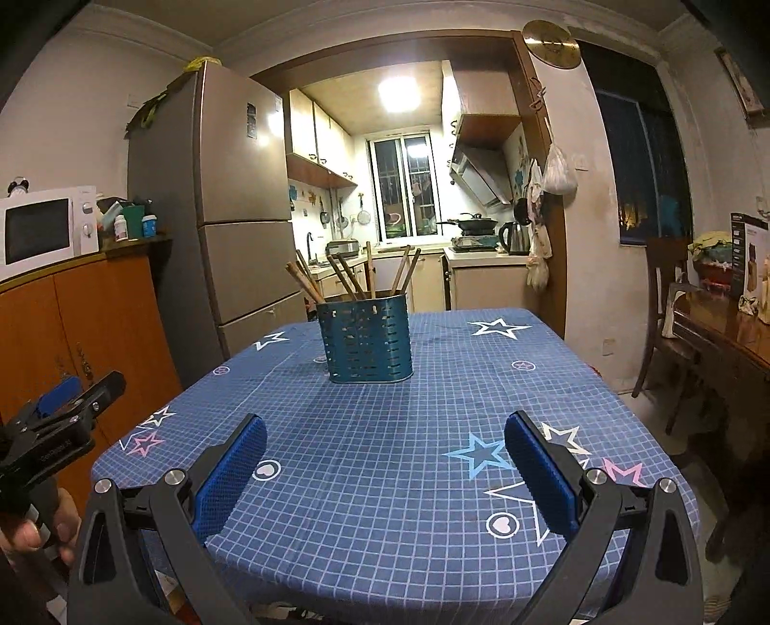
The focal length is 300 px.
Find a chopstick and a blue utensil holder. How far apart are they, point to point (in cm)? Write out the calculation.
Chopstick: pixel (319, 300), depth ~ 47.6 cm
Blue utensil holder: pixel (365, 335), depth ~ 46.6 cm
Difference across the image ~ 9.4 cm
Depth difference = 47.6 - 46.6 = 1.0 cm
Straight-line distance = sqrt(difference across the image**2 + depth difference**2) = sqrt(9.4**2 + 1.0**2) = 9.5 cm
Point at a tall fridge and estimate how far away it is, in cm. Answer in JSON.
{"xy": [210, 161], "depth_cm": 77.3}
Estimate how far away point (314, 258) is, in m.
2.734
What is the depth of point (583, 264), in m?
1.214
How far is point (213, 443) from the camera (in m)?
0.344
